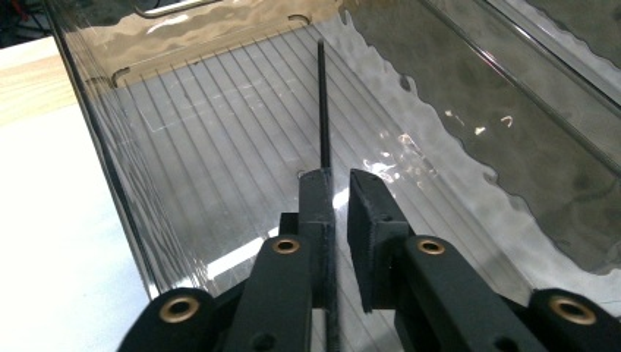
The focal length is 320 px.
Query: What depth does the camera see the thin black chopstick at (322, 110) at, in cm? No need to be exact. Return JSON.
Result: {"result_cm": 21}
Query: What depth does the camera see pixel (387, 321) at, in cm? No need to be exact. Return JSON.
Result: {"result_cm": 15}
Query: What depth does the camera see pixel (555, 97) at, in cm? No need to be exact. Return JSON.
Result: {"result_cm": 15}
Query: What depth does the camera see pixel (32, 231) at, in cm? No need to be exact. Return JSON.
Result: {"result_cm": 17}
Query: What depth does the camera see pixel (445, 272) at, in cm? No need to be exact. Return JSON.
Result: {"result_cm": 6}
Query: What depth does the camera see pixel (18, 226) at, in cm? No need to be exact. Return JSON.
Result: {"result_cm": 17}
